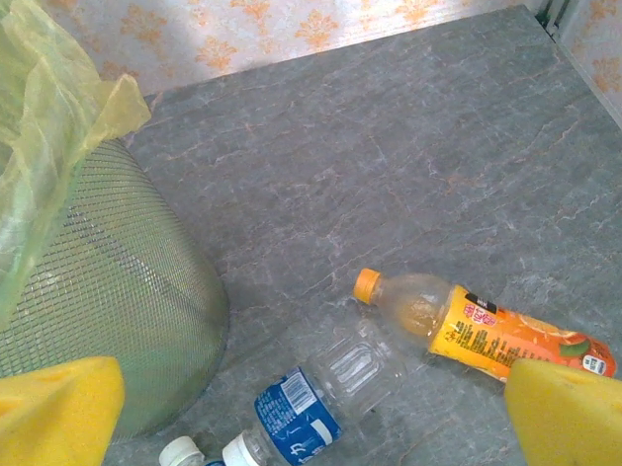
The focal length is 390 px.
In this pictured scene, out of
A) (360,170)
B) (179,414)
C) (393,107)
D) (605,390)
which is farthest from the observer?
(393,107)

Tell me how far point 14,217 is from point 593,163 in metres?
0.51

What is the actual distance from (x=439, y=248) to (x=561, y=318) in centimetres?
12.7

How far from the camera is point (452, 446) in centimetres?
32.2

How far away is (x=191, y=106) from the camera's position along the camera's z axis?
1.784 feet

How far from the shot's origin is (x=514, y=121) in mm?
462

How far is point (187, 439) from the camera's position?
0.33m

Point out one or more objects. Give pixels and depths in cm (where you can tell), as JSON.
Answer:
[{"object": "crushed clear blue-labelled bottle", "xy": [314, 407]}, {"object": "orange-capped juice bottle", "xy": [478, 328], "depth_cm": 30.5}]

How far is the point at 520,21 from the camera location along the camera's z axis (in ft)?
1.76

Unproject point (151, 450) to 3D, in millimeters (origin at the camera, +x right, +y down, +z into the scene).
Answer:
(-145, 199, 351)

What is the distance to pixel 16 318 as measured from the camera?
0.15m

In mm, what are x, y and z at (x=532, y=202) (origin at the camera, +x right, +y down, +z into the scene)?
(238, -32, 412)

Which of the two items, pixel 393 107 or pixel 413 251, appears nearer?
pixel 413 251

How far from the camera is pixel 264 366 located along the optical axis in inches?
14.65

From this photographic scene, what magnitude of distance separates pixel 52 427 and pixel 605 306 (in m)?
0.43

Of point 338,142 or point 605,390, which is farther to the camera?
point 338,142

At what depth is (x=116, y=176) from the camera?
0.21 meters

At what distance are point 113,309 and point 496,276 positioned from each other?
1.113 ft
